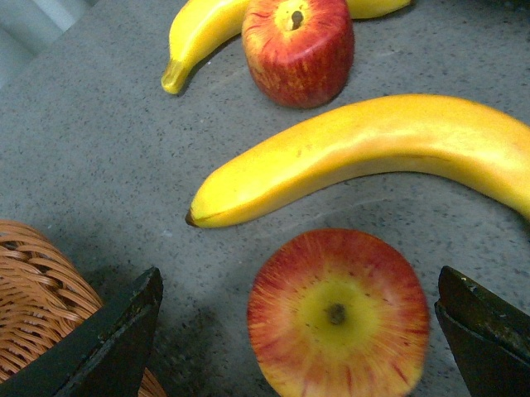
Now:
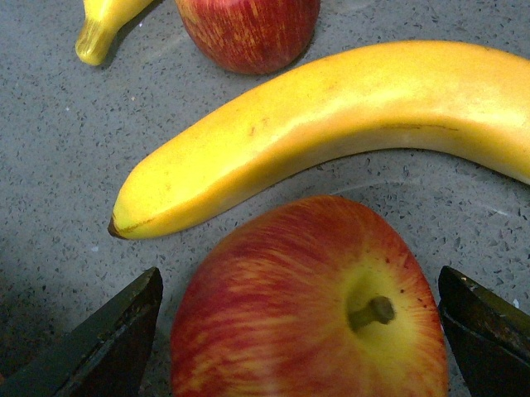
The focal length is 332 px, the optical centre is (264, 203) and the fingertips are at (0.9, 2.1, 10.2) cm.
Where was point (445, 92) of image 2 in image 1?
[441, 133]
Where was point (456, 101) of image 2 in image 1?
[448, 140]
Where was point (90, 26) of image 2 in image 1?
[173, 65]
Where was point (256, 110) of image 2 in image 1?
[302, 138]
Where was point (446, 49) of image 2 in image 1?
[443, 102]
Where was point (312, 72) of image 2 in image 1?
[345, 113]
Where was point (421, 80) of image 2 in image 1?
[424, 124]
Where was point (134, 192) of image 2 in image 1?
[209, 192]
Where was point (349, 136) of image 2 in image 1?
[370, 161]
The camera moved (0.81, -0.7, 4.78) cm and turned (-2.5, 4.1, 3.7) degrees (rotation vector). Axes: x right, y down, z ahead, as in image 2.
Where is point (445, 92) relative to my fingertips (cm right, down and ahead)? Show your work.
Match in image 1: (441, 133)
Lens distortion: small
With the camera's turn undone = (441, 133) rotated by (2.5, -4.1, -3.7) degrees = (408, 110)
Disparity in x = 408 - 445 = -37 px
Pixels from centre = 408 - 264 = 144 px
Depth = (focal length * move right - pixels from centre * move ahead) / disparity = (332 * 0.81 - 144 * 4.78) / (-37) = (268.92 - 688.32) / (-37) = -419.4 / (-37) = 11.3 cm
Right of the camera = (x - centre x) * depth / focal length = (445 - 264) * 11.3 / 332 = 6.2 cm
Down from the camera = (y - centre y) * depth / focal length = (92 - 203) * 11.3 / 332 = -3.8 cm
From the fingertips = (right, down, depth) - fingertips = (6.2, -3.8, 11.3) - (0.9, 2.1, 10.2) = (5.3, -5.9, 1.1) cm
Between the fingers? no
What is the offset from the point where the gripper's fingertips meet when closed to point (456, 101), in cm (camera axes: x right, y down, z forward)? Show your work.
Match in image 1: (448, 140)
Lens distortion: small
With the camera's turn undone = (448, 140) rotated by (2.5, -4.1, -3.7) degrees = (415, 117)
Disparity in x = 415 - 456 = -41 px
Pixels from centre = 415 - 264 = 151 px
Depth = (focal length * move right - pixels from centre * move ahead) / disparity = (332 * 0.81 - 151 * 4.78) / (-41) = (268.92 - 721.78) / (-41) = -452.86 / (-41) = 11.0 cm
Right of the camera = (x - centre x) * depth / focal length = (456 - 264) * 11.0 / 332 = 6.4 cm
Down from the camera = (y - centre y) * depth / focal length = (101 - 203) * 11.0 / 332 = -3.4 cm
From the fingertips = (right, down, depth) - fingertips = (6.4, -3.4, 11.0) - (0.9, 2.1, 10.2) = (5.5, -5.5, 0.8) cm
Between the fingers? no
